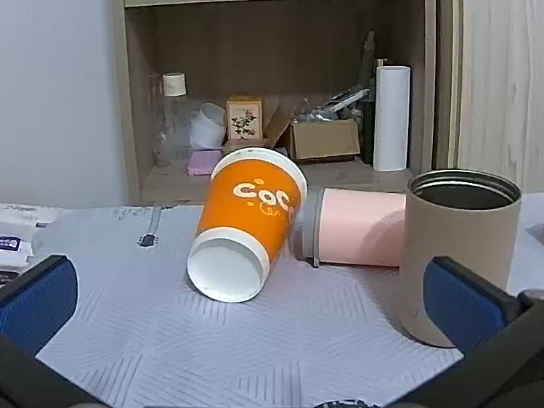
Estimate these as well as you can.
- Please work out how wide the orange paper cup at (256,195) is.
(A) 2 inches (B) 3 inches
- (B) 3 inches
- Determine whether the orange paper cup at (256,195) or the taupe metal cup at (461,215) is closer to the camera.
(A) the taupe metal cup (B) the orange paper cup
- (A) the taupe metal cup
